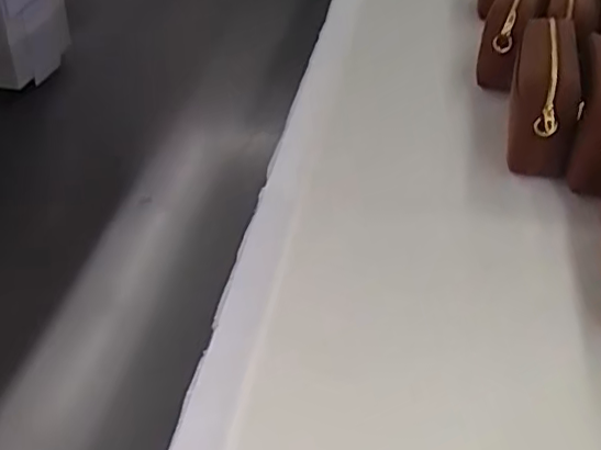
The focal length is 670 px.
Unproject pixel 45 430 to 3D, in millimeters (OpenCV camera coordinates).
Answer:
(-822, 663, 2195)

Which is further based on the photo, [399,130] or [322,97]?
[322,97]

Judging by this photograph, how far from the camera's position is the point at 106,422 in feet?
7.41

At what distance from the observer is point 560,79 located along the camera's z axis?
2.253ft

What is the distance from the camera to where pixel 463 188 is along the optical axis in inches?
28.21

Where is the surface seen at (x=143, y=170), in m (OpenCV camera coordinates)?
(-0.515, -0.179, 2.212)

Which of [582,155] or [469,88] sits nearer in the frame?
[582,155]

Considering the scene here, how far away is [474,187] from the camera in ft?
2.37

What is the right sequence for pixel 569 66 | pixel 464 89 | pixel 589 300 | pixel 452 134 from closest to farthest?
pixel 589 300 < pixel 569 66 < pixel 452 134 < pixel 464 89

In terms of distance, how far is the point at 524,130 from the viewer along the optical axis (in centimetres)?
70.4

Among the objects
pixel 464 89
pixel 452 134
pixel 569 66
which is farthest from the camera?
pixel 464 89

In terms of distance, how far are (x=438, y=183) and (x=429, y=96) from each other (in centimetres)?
17.6

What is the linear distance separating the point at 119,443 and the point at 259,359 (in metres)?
1.89

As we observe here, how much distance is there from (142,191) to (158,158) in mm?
122

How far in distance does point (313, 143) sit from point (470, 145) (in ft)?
0.60

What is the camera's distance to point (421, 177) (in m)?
0.72

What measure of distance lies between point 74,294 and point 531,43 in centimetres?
188.7

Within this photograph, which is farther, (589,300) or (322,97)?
(322,97)

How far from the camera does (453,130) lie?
794 millimetres

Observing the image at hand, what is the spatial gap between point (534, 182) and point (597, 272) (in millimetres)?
137

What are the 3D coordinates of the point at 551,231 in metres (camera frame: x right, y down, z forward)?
(0.257, 0.006, 0.688)

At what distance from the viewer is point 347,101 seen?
79.1 cm

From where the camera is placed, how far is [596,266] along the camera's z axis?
65.0cm
